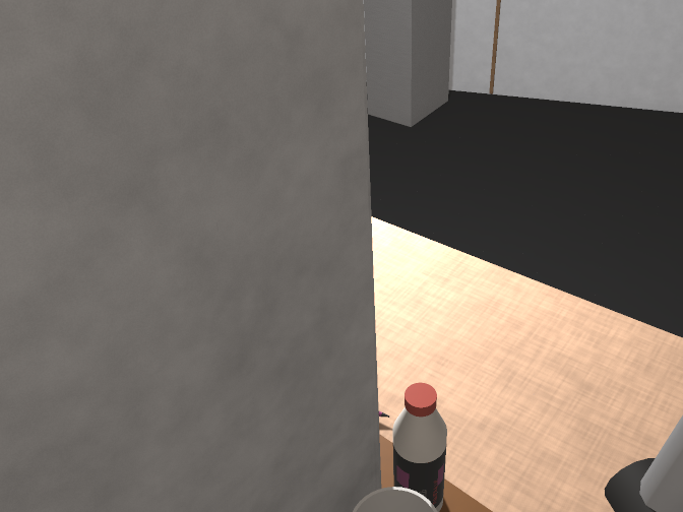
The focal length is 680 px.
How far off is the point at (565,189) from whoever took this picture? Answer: around 2.74 meters
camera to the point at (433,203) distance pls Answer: around 2.71 meters
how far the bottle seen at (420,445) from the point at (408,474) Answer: around 0.05 meters
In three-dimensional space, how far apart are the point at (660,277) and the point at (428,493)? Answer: around 1.89 meters
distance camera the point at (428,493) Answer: around 0.68 meters
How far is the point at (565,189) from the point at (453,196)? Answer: around 0.46 meters
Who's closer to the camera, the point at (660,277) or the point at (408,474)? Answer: the point at (408,474)
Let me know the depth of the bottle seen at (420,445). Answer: around 0.64 meters
